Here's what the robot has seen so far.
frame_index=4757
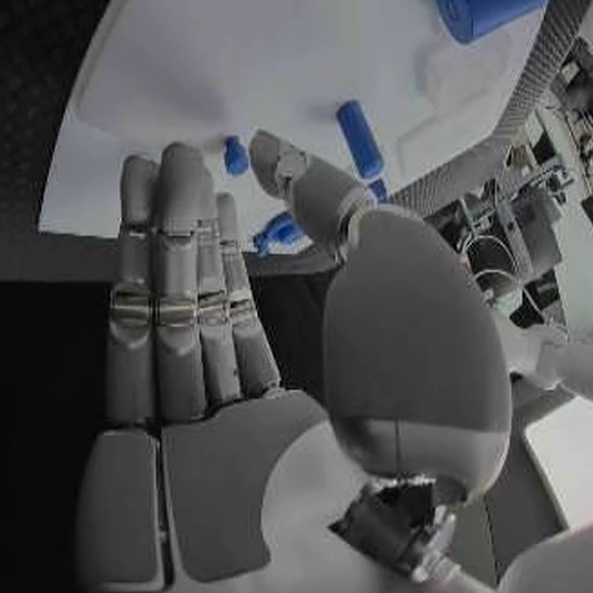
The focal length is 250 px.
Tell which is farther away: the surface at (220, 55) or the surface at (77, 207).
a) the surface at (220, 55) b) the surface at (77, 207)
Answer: b) the surface at (77, 207)
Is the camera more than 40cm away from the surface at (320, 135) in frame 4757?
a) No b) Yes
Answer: a) No
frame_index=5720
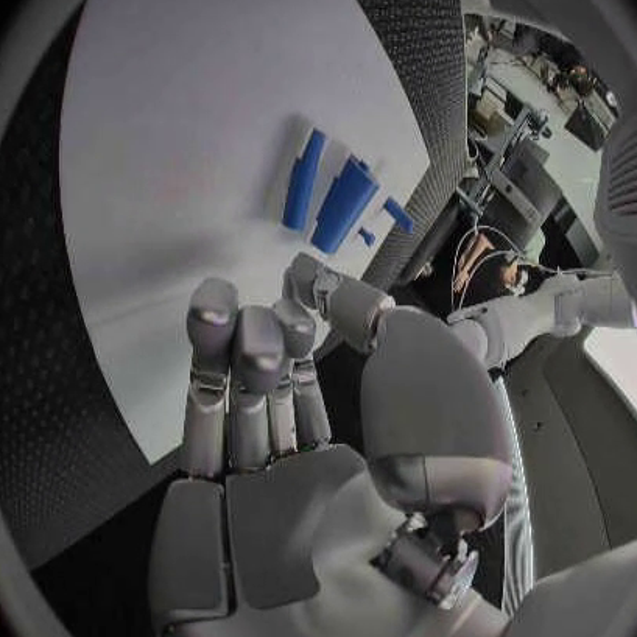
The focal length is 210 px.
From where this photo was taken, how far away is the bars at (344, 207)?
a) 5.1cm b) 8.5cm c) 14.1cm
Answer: c) 14.1cm
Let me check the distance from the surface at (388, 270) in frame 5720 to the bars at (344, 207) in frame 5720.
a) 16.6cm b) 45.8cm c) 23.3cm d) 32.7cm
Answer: b) 45.8cm
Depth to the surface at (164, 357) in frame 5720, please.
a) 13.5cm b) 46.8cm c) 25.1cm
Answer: a) 13.5cm
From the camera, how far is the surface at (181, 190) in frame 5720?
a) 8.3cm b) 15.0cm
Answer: a) 8.3cm
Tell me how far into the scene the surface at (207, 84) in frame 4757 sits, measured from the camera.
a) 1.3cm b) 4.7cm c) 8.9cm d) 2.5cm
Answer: c) 8.9cm
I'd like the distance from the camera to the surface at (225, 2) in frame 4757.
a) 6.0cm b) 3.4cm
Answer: a) 6.0cm
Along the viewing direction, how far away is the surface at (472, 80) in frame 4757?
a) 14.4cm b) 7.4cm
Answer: a) 14.4cm
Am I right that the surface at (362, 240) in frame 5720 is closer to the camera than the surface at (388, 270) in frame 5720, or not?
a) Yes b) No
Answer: a) Yes
